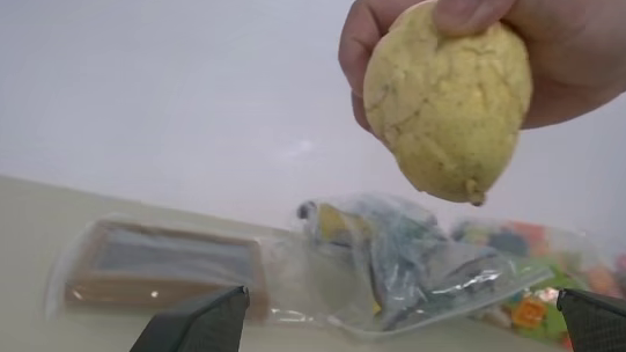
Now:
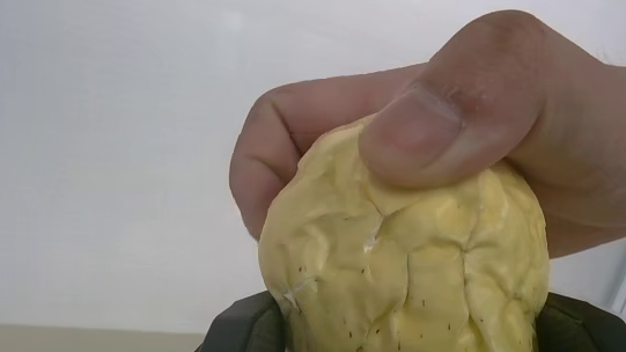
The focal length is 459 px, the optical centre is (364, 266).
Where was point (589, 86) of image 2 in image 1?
out of view
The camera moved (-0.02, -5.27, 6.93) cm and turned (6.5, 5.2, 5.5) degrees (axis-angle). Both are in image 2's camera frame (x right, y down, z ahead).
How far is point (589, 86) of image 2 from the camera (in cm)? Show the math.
In image 1: out of view, so can't triangulate
Depth by eye ≈ 9.6 cm
